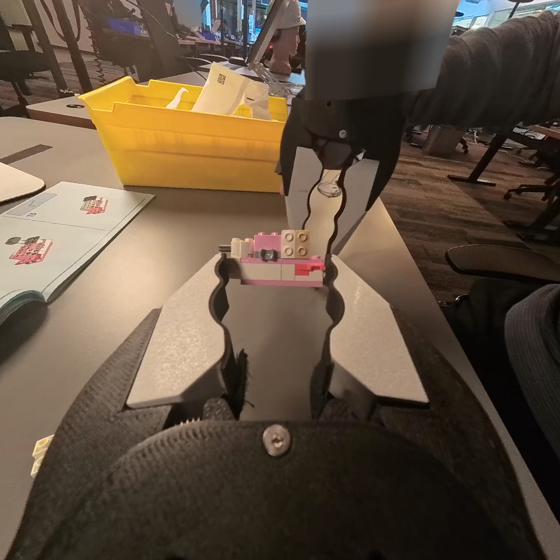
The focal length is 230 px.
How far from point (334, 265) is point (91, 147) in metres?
0.524

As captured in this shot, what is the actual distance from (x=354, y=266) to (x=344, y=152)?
0.126 meters

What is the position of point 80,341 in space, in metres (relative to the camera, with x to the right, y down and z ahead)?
(-0.145, 0.044, 0.171)

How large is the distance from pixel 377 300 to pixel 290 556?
79 mm

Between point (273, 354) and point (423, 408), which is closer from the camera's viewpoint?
point (423, 408)

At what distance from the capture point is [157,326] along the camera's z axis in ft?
0.272

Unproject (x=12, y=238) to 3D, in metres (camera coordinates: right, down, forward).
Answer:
(-0.265, -0.041, 0.233)

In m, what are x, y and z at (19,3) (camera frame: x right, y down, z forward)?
(-2.458, -2.603, 2.216)

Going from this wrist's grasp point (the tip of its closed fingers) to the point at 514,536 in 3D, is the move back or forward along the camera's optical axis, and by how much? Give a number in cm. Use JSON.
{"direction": "back", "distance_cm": 11.1}

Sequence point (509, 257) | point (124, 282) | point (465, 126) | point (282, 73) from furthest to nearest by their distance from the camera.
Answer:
1. point (282, 73)
2. point (509, 257)
3. point (465, 126)
4. point (124, 282)

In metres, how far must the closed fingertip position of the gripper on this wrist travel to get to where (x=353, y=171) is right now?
0.106

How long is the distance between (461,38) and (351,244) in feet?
0.695

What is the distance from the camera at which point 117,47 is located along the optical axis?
2.737 meters

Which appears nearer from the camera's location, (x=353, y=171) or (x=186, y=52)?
(x=353, y=171)

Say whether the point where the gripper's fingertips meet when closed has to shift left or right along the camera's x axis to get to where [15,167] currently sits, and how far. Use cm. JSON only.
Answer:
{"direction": "left", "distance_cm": 37.6}

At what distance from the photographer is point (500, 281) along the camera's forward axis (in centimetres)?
40.2

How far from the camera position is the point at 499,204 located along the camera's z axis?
7.732ft

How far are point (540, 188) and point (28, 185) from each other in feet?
12.240

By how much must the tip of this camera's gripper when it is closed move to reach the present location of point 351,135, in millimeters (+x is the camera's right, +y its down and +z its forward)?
(55, -97, 31)

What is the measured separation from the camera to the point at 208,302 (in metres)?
0.094

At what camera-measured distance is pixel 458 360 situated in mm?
204

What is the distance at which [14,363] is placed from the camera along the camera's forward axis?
0.154m

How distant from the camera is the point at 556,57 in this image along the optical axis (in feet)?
0.717

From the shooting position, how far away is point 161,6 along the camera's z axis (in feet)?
5.394

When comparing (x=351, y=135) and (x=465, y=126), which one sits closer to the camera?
(x=351, y=135)

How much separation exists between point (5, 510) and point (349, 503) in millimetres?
170

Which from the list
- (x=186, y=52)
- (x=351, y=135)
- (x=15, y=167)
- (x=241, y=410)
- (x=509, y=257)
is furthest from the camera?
(x=186, y=52)
